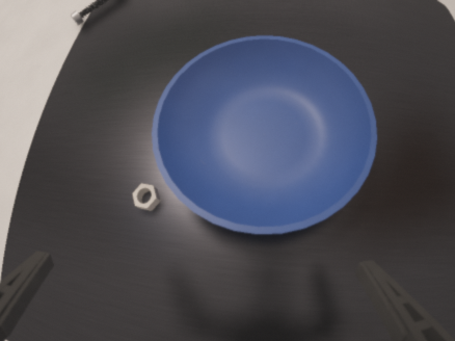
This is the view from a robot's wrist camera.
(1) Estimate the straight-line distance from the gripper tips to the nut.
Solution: 8.4 cm
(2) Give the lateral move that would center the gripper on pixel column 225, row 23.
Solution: right 1.3 cm
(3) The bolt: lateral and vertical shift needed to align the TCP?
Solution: left 12.3 cm / up 12.7 cm
